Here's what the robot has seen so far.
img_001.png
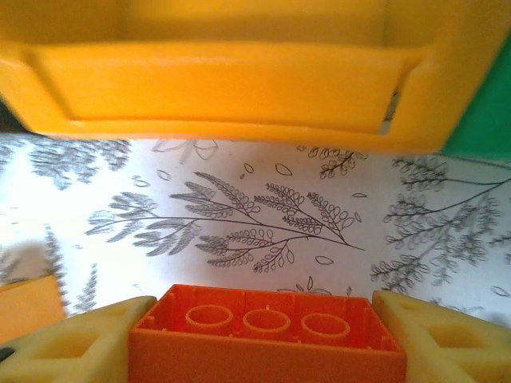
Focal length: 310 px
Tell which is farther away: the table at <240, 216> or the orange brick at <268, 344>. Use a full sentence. Of the table at <240, 216> and the orange brick at <268, 344>, the more remote from the camera is the table.
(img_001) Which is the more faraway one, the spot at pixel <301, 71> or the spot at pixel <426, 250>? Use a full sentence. Checking the spot at pixel <301, 71> against the spot at pixel <426, 250>, the farther from the camera turns out to be the spot at pixel <426, 250>.
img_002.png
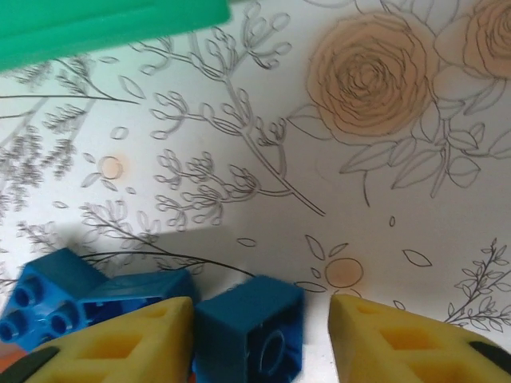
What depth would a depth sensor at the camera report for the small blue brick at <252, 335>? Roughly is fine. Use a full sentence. The z-distance from the camera to the small blue brick at <252, 335> is 8 cm.
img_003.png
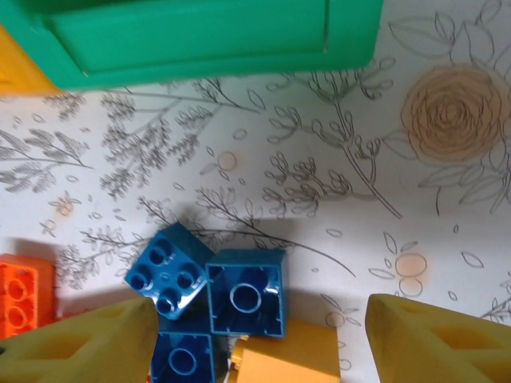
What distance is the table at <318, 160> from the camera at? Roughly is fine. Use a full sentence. The table at <318, 160> sits 14 cm from the camera.
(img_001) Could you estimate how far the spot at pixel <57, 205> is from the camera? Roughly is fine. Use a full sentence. In camera coordinates, the spot at pixel <57, 205> has a depth of 13 cm.
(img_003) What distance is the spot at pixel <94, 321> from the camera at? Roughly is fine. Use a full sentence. Along the camera's viewing axis, the spot at pixel <94, 321> is 7 cm out.
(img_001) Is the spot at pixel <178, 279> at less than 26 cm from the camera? Yes.
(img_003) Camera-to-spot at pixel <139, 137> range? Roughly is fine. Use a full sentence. The range from the camera to the spot at pixel <139, 137> is 15 cm.
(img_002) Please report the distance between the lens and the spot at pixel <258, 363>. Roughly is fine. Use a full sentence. The camera sees the spot at pixel <258, 363> at a depth of 9 cm.
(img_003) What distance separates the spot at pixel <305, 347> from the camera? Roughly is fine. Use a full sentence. The spot at pixel <305, 347> has a depth from the camera of 13 cm.
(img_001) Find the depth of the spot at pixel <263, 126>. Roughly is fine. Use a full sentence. From the lens, the spot at pixel <263, 126> is about 8 cm away.
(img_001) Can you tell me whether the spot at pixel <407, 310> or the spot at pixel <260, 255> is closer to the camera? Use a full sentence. Between the spot at pixel <407, 310> and the spot at pixel <260, 255>, the one closer to the camera is the spot at pixel <407, 310>.
